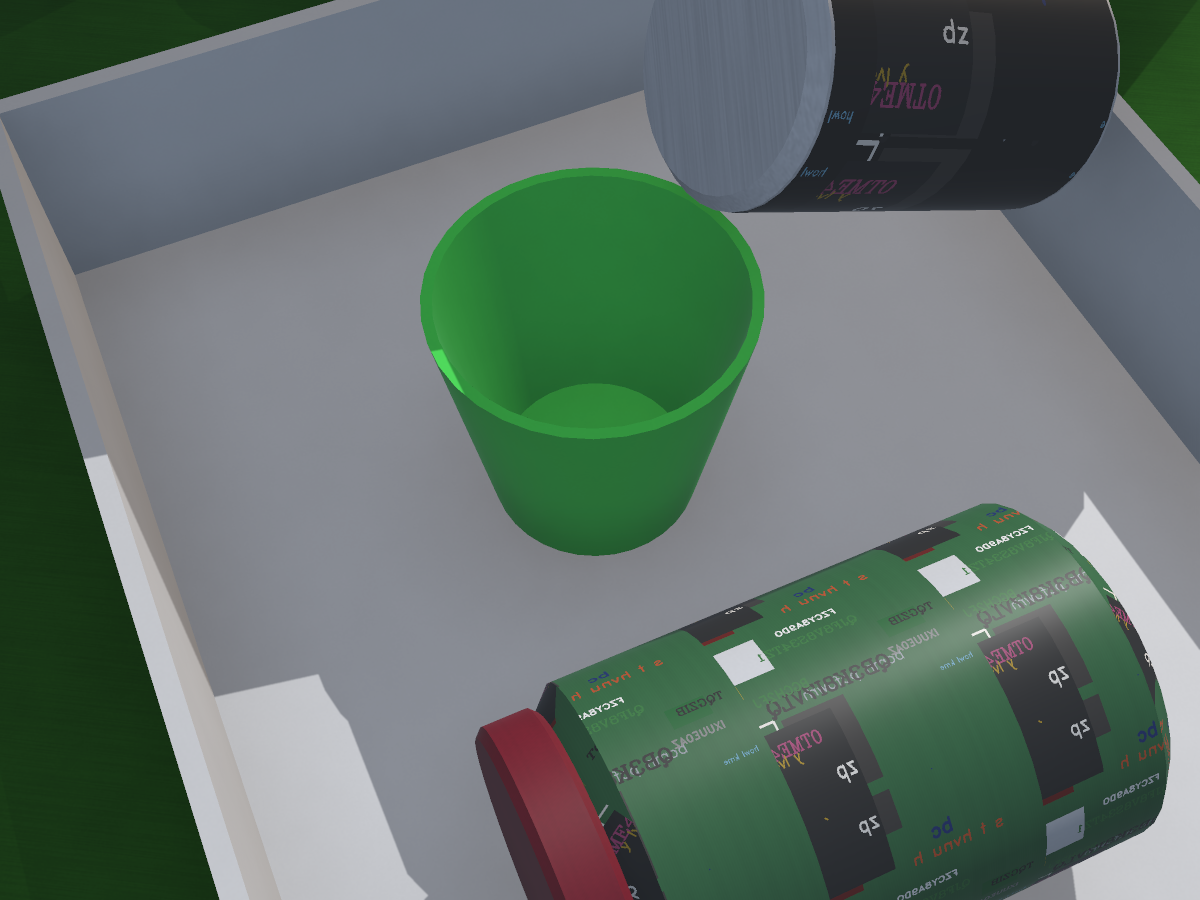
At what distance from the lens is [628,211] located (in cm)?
40.6

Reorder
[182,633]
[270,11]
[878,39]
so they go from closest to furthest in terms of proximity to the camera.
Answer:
[878,39], [182,633], [270,11]

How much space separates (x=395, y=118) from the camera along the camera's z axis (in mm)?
491

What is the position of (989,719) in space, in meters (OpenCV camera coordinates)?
(0.082, 0.057, 0.314)

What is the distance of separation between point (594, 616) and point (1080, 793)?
0.480ft

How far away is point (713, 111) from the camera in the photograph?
37.4cm

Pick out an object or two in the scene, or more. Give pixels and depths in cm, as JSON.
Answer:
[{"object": "cup", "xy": [592, 348], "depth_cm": 44.6}]

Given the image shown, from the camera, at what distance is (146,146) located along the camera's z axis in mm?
457

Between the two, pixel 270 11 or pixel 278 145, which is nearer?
pixel 278 145

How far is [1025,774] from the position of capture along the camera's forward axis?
31.5 centimetres

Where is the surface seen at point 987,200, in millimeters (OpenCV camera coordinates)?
(106, -68, 410)

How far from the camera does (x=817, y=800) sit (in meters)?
0.305

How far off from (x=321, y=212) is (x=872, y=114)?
214 mm

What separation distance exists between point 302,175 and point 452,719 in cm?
19.6

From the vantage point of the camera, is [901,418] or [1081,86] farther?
[901,418]

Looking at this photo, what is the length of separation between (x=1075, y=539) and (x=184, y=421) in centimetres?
26.7

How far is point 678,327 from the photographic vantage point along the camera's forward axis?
425 millimetres

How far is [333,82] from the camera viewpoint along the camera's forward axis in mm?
468
